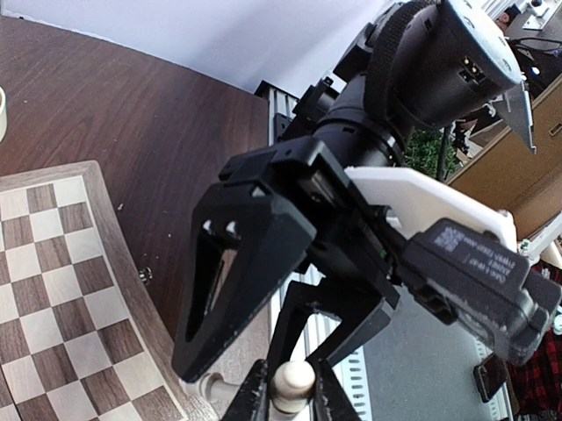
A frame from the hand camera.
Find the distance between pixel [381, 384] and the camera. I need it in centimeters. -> Around 32.1 cm.
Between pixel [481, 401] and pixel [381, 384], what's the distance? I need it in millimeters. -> approx 283 mm
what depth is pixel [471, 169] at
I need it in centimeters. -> Roughly 233.5 cm.
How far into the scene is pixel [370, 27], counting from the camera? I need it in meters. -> Close to 0.191 m.
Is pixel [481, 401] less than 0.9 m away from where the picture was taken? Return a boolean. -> true
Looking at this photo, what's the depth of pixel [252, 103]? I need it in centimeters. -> Maybe 55.0 cm.
